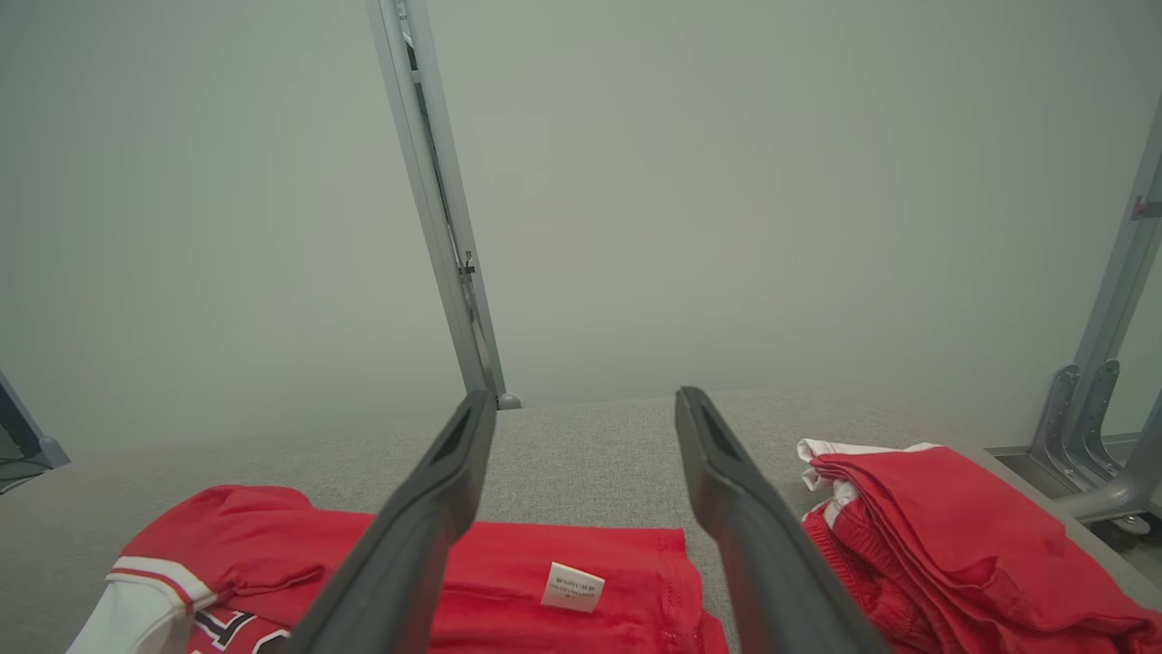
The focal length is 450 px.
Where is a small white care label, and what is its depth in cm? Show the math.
Position in the image: (575, 587)
Edges: (547, 583), (599, 597)
Apparent size = sqrt((599 - 547)^2 + (597 - 583)^2) = 54 px
True size ≈ 2.4 cm
Distance = focal length * true size / apparent size = 450 * 2.4 / 54 = 20.0 cm
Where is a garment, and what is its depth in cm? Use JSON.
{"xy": [220, 575], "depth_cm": 23.9}
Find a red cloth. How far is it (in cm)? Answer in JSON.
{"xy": [966, 573], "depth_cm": 19.9}
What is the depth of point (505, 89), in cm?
61.7
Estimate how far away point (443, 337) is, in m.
0.77
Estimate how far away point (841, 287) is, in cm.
68.7
